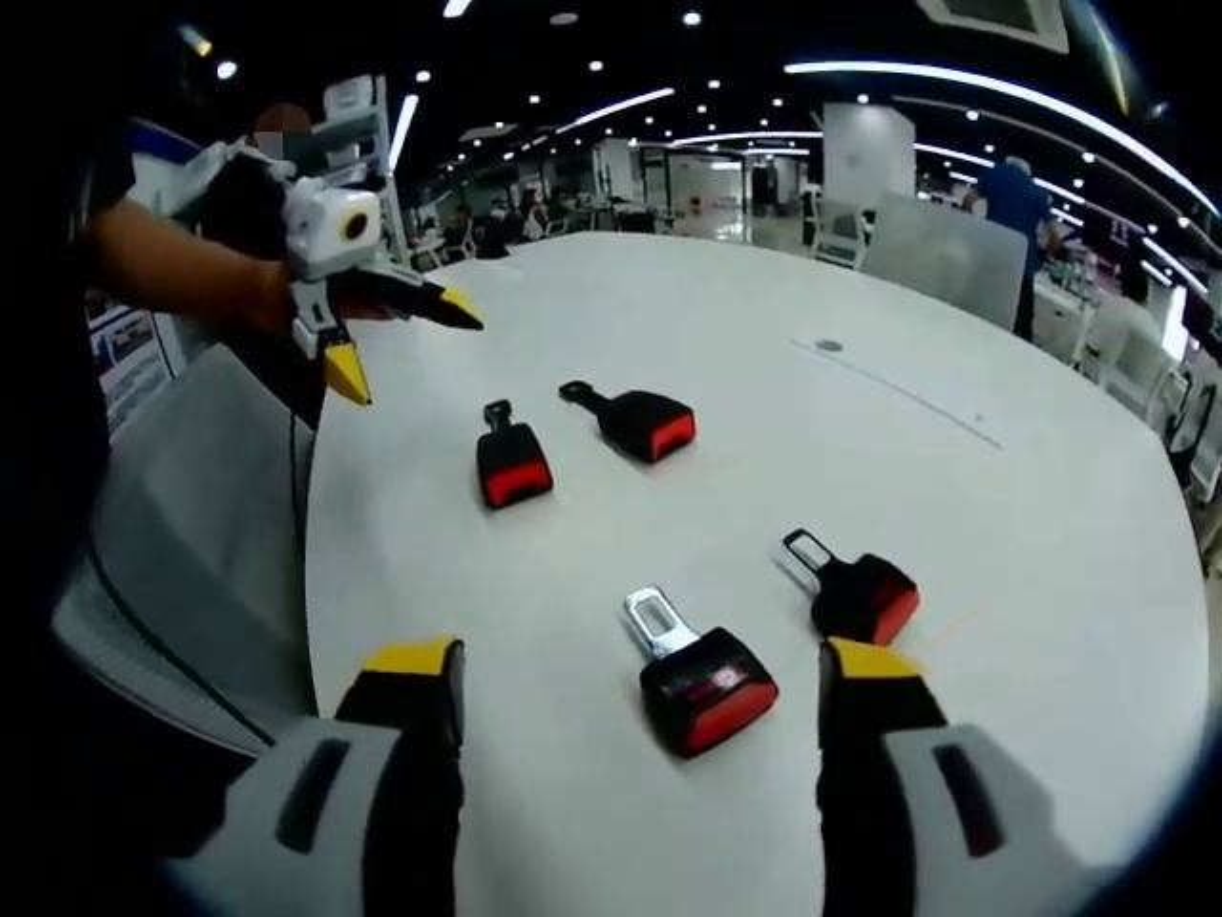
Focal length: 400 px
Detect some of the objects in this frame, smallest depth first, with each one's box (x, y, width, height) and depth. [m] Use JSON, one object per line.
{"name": "black seat belt buckle", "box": [624, 586, 155, 172], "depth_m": 0.140}
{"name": "black seat belt buckle", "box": [783, 529, 137, 117], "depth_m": 0.160}
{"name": "black seat belt buckle", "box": [477, 399, 77, 111], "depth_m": 0.260}
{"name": "black seat belt buckle", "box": [559, 380, 138, 84], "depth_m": 0.280}
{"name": "gray chair", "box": [811, 199, 56, 70], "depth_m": 2.548}
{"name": "gray chair", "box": [443, 218, 34, 44], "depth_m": 4.189}

